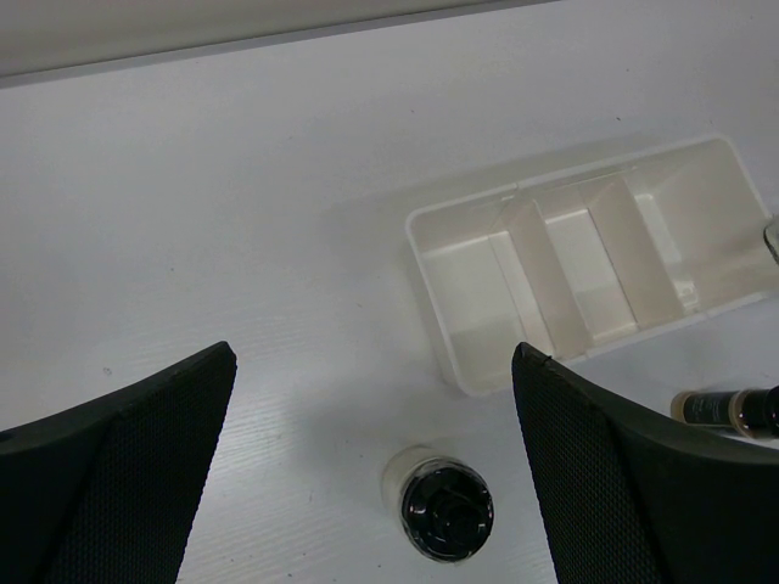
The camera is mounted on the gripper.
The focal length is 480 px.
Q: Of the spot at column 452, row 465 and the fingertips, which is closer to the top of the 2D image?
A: the fingertips
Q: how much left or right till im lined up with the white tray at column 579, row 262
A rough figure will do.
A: 19 centimetres right
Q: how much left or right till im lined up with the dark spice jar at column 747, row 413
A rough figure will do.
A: 27 centimetres right
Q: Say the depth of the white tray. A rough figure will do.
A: around 46 centimetres
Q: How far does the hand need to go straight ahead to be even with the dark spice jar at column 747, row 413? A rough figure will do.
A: around 8 centimetres
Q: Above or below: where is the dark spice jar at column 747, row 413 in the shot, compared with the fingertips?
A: below
